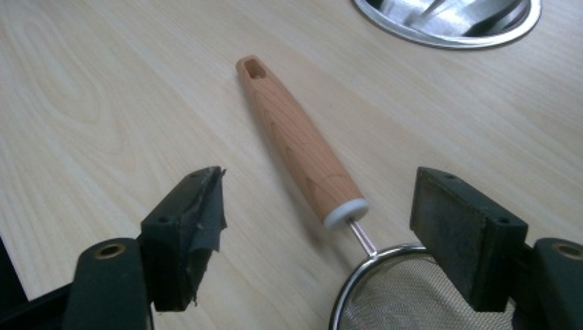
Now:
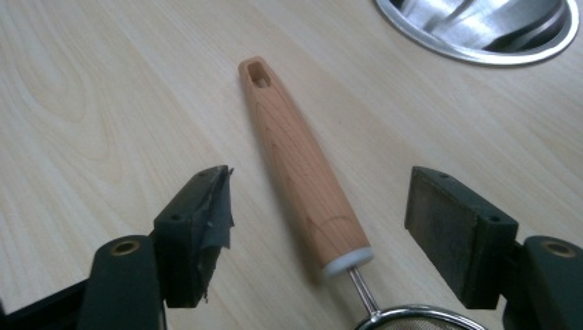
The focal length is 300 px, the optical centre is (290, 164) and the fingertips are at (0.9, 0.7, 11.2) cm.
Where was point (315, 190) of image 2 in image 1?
[311, 155]
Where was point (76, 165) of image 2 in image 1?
[94, 159]
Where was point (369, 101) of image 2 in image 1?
[355, 86]
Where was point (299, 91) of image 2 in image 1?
[292, 83]
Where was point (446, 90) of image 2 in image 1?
[424, 72]
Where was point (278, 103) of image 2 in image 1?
[274, 90]
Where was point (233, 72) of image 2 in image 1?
[231, 71]
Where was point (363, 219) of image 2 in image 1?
[357, 182]
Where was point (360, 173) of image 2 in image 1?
[353, 148]
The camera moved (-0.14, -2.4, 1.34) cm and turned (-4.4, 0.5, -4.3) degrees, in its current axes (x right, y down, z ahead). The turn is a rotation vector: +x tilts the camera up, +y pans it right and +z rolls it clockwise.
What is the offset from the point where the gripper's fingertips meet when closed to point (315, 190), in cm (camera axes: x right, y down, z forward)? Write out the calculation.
Match in image 1: (311, 155)
Lens distortion: small
With the camera's turn undone = (311, 155) rotated by (4.4, -0.5, 4.3) degrees = (310, 133)
Disparity in y = 133 − 190 = -57 px
Pixels from centre = 133 − 164 = -31 px
Depth = (focal length × move down − pixels from centre × move ahead) / disparity = (300 × (-2.4) − (-31) × 1.34) / (-57) = (-720 − (-41.54)) / (-57) = -678.46 / (-57) = 11.9 cm
Right of the camera = (x − centre x) × depth / focal length = (315 − 290) × 11.9 / 300 = 1.0 cm
Down from the camera = (y − centre y) × depth / focal length = (190 − 164) × 11.9 / 300 = 1.0 cm
From the fingertips = (right, down, depth) − fingertips = (1.0, 1.0, 11.9) − (0.9, 0.7, 11.2) = (0.1, 0.3, 0.7) cm
If I closed now, would that point be between the fingertips? maybe
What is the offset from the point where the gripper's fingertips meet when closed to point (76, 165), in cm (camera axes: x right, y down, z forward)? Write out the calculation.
Match in image 1: (94, 159)
Lens distortion: small
With the camera's turn undone = (94, 159) rotated by (4.4, -0.5, 4.3) degrees = (91, 121)
Disparity in y = 121 − 165 = -44 px
Pixels from centre = 121 − 164 = -43 px
Depth = (focal length × move down − pixels from centre × move ahead) / disparity = (300 × (-2.4) − (-43) × 1.34) / (-44) = (-720 − (-57.62)) / (-44) = -662.38 / (-44) = 15.1 cm
Right of the camera ≈ -11.0 cm
Down from the camera ≈ 0.0 cm
From the fingertips = (right, down, depth) − fingertips = (-11.0, 0.0, 15.1) − (0.9, 0.7, 11.2) = (-11.9, -0.7, 3.9) cm
If I closed now, would that point be between the fingertips? no
